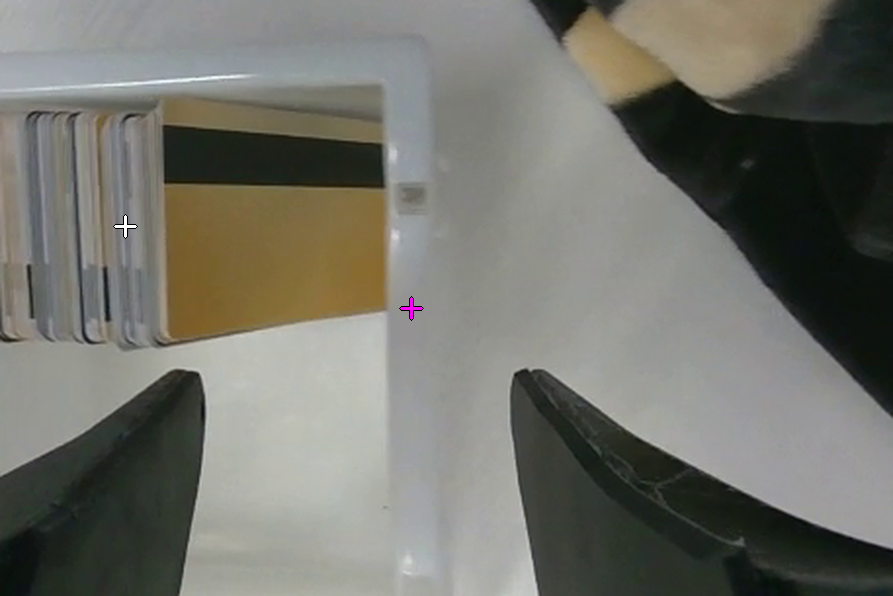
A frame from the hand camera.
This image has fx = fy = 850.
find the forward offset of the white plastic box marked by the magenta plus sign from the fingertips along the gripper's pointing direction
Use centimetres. The white plastic box marked by the magenta plus sign is 3.4 centimetres ahead.
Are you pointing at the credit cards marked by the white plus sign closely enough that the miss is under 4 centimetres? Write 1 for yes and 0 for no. 0
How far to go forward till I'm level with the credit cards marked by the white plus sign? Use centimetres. Looks like 5.1 centimetres.
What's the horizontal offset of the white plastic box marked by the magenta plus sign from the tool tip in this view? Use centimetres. Approximately 1.2 centimetres right.
